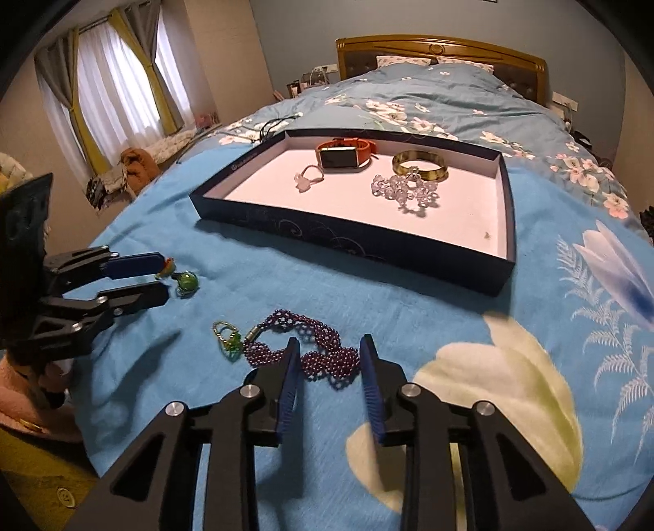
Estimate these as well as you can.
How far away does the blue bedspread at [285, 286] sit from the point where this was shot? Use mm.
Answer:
Roughly 169 mm from the viewpoint.
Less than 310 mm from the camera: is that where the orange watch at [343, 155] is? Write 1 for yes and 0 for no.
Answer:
1
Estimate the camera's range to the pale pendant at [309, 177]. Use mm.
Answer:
Roughly 262 mm from the viewpoint.
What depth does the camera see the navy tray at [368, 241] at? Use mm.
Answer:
The navy tray at [368, 241] sits about 157 mm away.
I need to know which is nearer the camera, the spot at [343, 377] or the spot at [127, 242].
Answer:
Pretty sure it's the spot at [343, 377].
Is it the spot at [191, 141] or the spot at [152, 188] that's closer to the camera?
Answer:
The nearer one is the spot at [152, 188].
